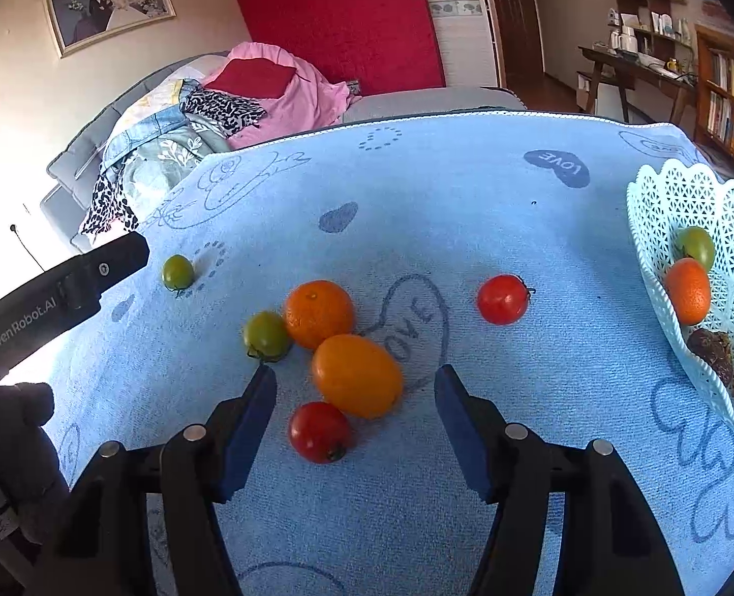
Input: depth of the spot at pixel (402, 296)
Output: The spot at pixel (402, 296) sits about 18.7 cm away.
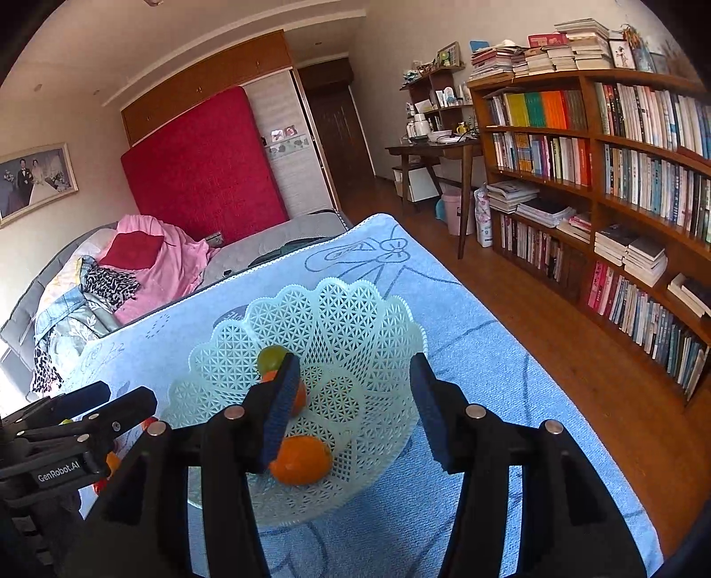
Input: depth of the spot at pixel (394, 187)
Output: The spot at pixel (394, 187) sits about 398.5 cm away.
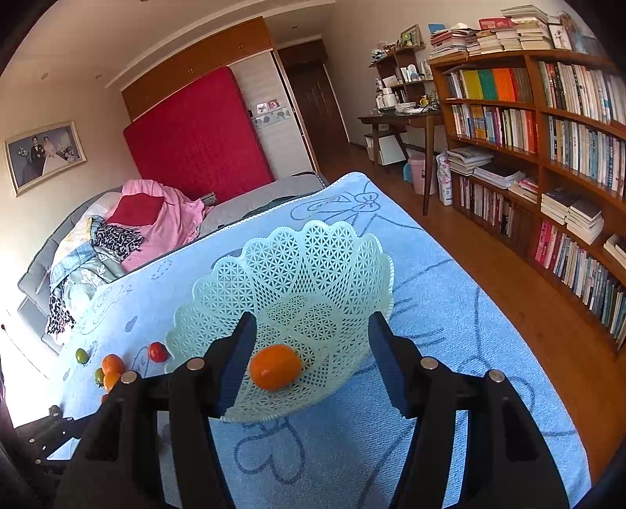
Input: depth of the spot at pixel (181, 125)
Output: The spot at pixel (181, 125) sits about 247.1 cm away.
